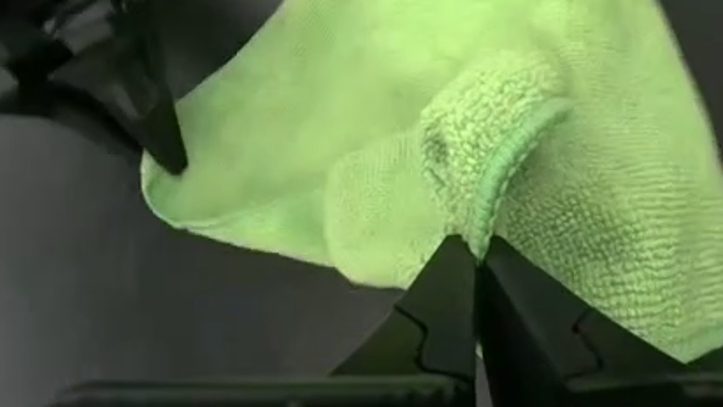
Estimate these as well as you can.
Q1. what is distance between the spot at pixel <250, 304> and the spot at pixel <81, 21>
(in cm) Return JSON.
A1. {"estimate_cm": 13.6}

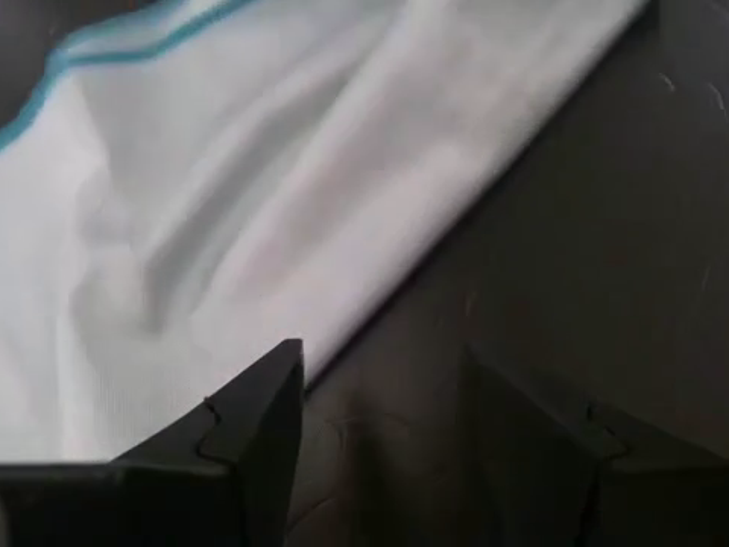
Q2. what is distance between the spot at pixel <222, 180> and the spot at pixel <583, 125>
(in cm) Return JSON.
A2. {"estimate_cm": 12.3}

